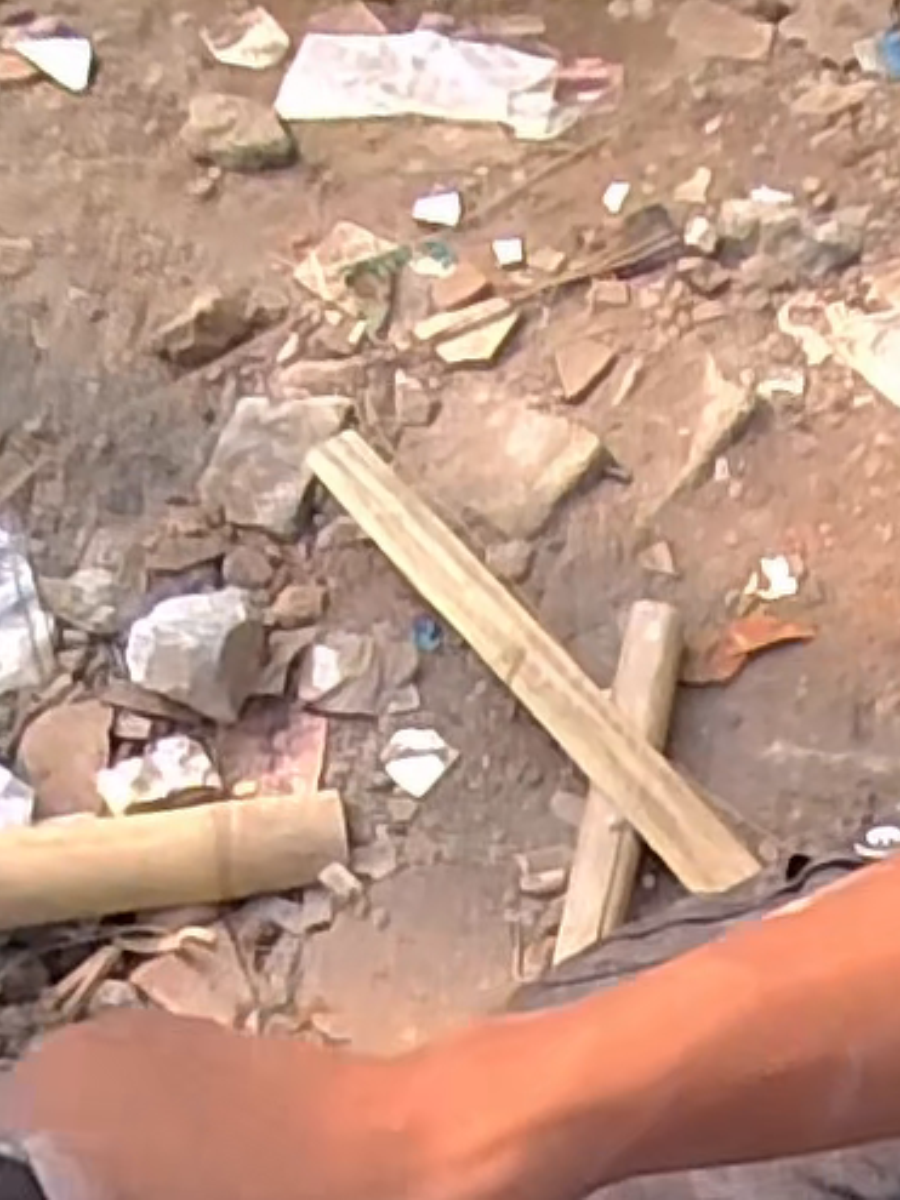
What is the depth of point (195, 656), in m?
0.810
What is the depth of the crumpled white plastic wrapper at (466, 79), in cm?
125.8
